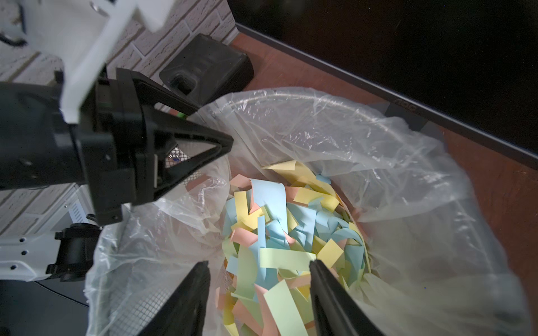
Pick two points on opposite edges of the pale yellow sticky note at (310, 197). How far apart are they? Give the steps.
Physical size ~ 5.1 cm
Edge pixels: (296, 193), (337, 205)
Size in the image = sqrt((337 - 296)**2 + (205 - 193)**2) = 43 px
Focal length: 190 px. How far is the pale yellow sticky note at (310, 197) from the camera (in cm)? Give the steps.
Depth = focal length * physical size / size in the image = 190 * 5.1 / 43 = 22.5 cm
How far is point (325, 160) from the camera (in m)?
0.172
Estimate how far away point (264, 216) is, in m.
0.228
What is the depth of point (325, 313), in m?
0.079
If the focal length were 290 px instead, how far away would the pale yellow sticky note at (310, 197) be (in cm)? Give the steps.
Depth = focal length * physical size / size in the image = 290 * 5.1 / 43 = 34.4 cm
